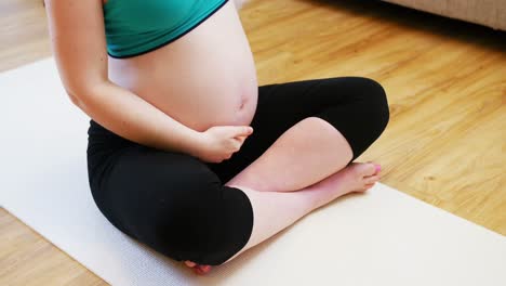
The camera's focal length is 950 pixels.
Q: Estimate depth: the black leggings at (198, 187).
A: ~175.9cm
